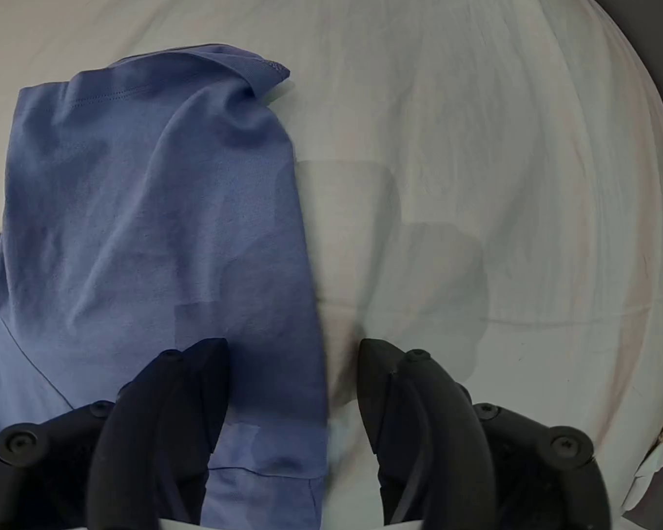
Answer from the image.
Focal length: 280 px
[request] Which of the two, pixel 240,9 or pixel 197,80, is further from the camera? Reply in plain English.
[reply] Looking at pixel 240,9 and pixel 197,80, the one further back is pixel 197,80.
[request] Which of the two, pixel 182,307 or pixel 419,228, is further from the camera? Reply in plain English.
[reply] Looking at pixel 182,307 and pixel 419,228, the one further back is pixel 182,307.
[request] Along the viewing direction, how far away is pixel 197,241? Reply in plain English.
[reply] The distance between the camera and pixel 197,241 comes out to 152 mm.
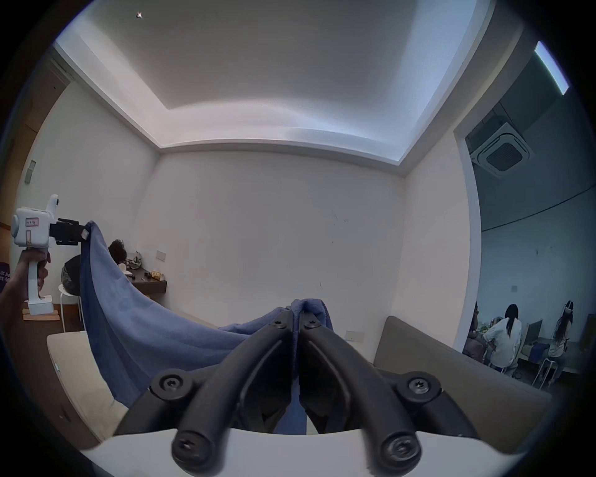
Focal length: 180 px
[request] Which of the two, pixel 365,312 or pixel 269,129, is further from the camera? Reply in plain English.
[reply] Looking at pixel 365,312 and pixel 269,129, the one further back is pixel 269,129.
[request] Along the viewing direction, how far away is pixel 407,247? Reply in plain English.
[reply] The distance between the camera and pixel 407,247 comes out to 1359 mm.
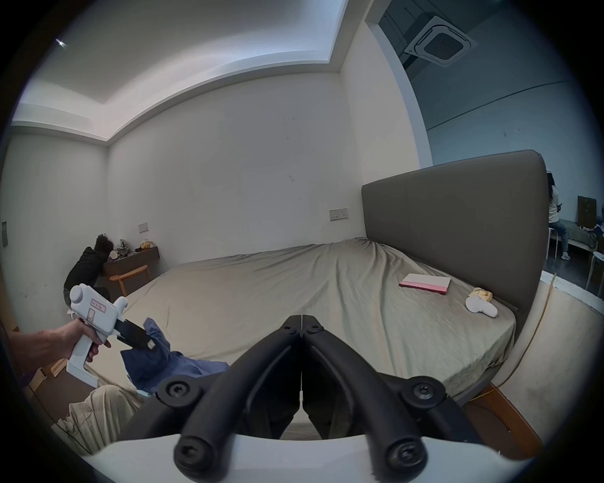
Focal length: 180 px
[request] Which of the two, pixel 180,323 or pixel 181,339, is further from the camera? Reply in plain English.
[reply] Looking at pixel 180,323 and pixel 181,339, the one further back is pixel 180,323.
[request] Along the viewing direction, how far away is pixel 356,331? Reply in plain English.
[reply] The distance between the camera and pixel 356,331 comes out to 478 mm.
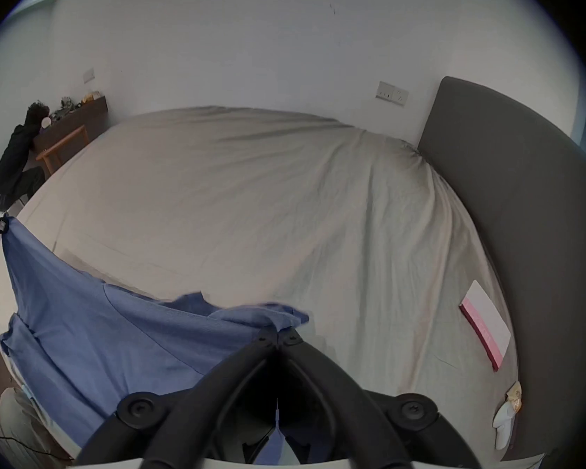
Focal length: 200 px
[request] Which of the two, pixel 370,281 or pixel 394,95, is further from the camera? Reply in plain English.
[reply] Looking at pixel 370,281 and pixel 394,95, the one further back is pixel 394,95.
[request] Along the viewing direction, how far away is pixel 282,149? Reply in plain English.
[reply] The distance between the camera and pixel 282,149 comes out to 643 mm.
